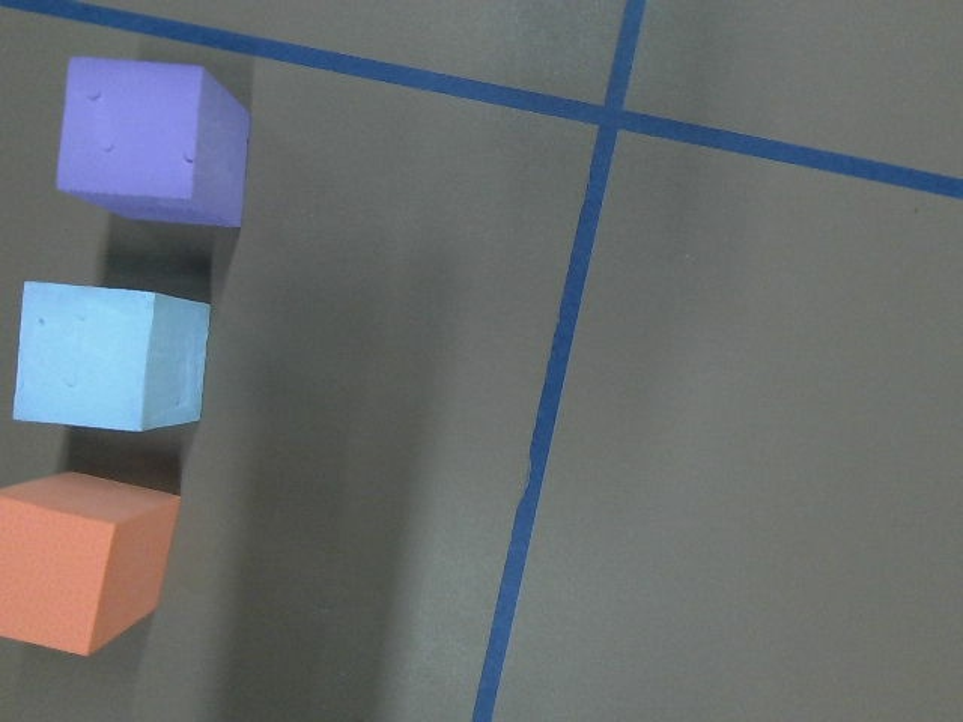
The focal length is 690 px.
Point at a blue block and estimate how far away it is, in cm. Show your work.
Location: (110, 355)
Endpoints: (105, 430), (117, 289)
Apparent span = √((117 − 105)² + (430 − 289)²) = 142 px
Actual span ≈ 6.2 cm
Distance = focal length × actual span / apparent span = 690 × 6.2 / 142 = 30.1 cm
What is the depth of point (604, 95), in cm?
36.4
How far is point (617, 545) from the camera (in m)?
0.364
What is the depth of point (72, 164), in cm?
30.8
